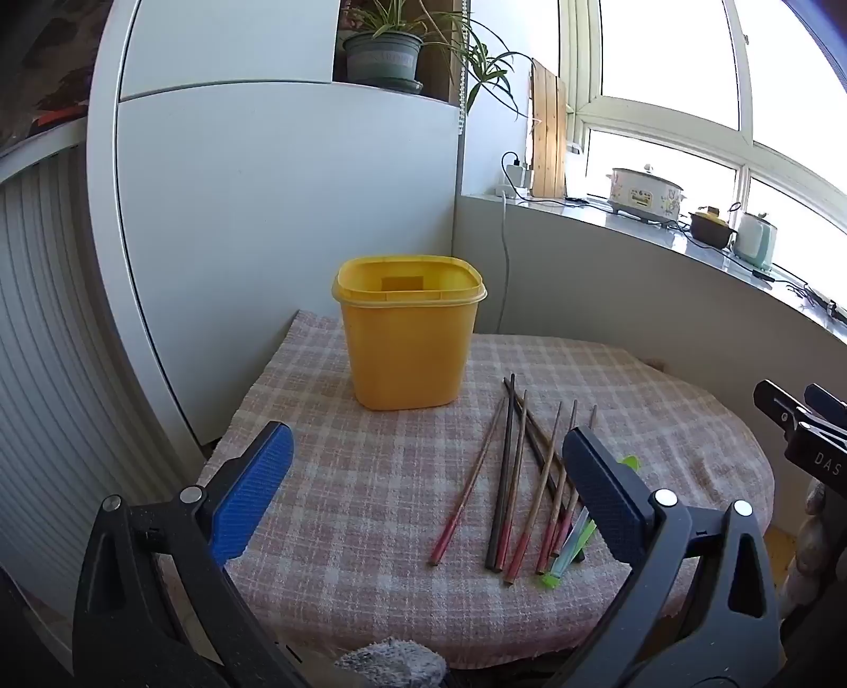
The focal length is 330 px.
**Question:** gripper aperture needed for the squarish yellow plastic tub at pixel (x=407, y=309), in centimetres? A rough figure will do.
**Answer:** 12 centimeters

**Question:** The length of the squarish yellow plastic tub at pixel (x=407, y=309) is what, in centimetres? A rough figure will do.
**Answer:** 17 centimeters

**Question:** I want the one farther from the camera, the squarish yellow plastic tub at pixel (x=407, y=309) or the brown chopstick at pixel (x=442, y=543).
**Answer:** The squarish yellow plastic tub

